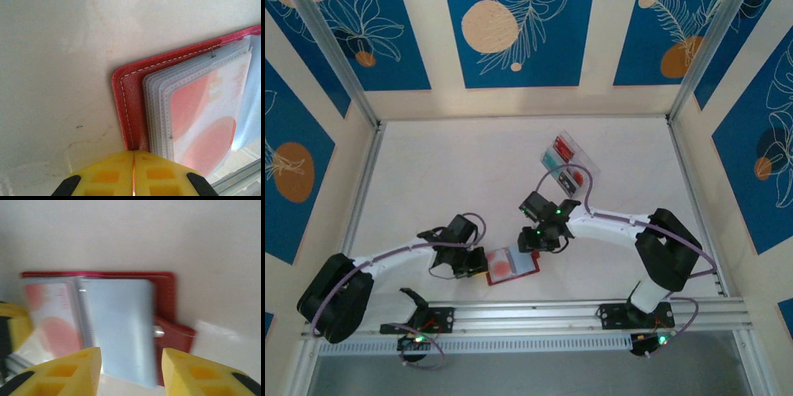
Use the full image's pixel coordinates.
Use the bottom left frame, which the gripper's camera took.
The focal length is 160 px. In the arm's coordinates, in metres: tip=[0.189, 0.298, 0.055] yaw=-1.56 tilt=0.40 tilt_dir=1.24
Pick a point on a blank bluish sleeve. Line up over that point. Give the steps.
Blank bluish sleeve: pixel (118, 322)
Going straight down, the gripper lands at: (146, 332)
Offset right in the image ≈ -0.023 m
Offset up in the image ≈ 0.002 m
Image right, in the arm's axes = (cos(yaw), sin(yaw)) = (cos(-1.56), sin(-1.56)) = (0.011, -1.000)
Image up, in the arm's axes = (-sin(yaw), cos(yaw)) = (1.000, 0.011)
Move = offset right × image right + offset up × image up = -0.023 × (0.011, -1.000) + 0.002 × (1.000, 0.011) = (0.002, 0.023) m
Target = tip + move = (0.189, 0.298) + (0.002, 0.023) = (0.191, 0.321) m
Length of the move = √(0.002² + 0.023²) = 0.023 m
Lined up to begin with (within 0.02 m)? 0.023 ≥ 0.02, so no
